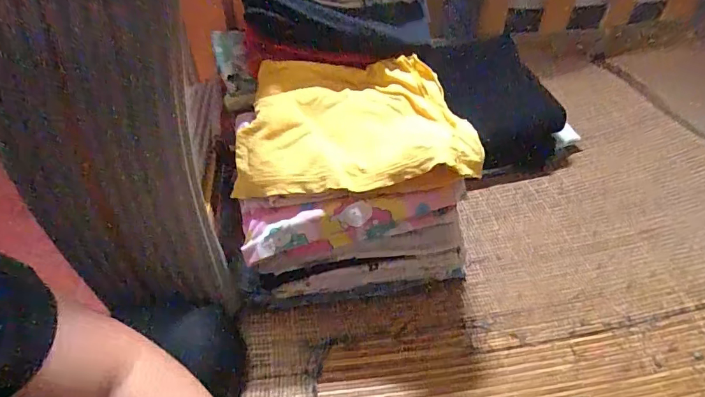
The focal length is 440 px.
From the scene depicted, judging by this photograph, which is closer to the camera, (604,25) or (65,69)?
(65,69)

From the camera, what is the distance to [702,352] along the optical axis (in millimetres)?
488

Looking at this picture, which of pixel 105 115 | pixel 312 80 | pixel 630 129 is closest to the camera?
pixel 105 115

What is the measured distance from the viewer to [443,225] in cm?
49.7

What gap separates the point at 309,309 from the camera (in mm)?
542

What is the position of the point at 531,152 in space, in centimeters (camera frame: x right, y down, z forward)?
(28.2, -7.3, 69.0)

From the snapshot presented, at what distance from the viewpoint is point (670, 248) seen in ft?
1.902

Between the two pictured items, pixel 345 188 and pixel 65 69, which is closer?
pixel 65 69

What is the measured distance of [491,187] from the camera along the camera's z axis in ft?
2.255

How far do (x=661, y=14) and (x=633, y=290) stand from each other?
0.673 m

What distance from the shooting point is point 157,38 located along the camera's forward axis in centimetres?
28.1

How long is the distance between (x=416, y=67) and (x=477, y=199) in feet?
0.775

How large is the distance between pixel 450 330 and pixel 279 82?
1.206 ft

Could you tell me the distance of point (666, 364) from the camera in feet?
1.591

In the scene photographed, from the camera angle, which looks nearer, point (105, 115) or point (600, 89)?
point (105, 115)

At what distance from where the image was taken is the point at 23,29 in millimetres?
263

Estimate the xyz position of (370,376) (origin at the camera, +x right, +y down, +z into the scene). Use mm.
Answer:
(20, 195, 492)

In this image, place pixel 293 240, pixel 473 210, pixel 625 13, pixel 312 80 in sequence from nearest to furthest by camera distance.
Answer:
1. pixel 293 240
2. pixel 312 80
3. pixel 473 210
4. pixel 625 13

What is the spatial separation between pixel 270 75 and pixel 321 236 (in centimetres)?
22.0

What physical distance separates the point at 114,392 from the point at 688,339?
1.885ft

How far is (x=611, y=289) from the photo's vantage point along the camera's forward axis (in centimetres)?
55.3

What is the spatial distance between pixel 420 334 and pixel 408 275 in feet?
0.229

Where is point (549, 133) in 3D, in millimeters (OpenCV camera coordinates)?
(311, -103, 688)
